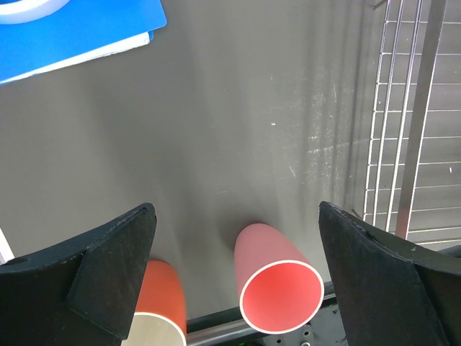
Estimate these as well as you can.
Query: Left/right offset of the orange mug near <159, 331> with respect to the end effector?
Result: Left by 3.1 inches.
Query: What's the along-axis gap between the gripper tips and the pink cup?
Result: 0.9 inches.
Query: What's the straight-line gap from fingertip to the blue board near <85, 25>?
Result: 9.4 inches.
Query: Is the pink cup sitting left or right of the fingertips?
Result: Right.
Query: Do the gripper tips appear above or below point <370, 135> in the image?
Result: Below.
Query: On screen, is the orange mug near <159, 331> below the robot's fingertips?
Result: Yes.
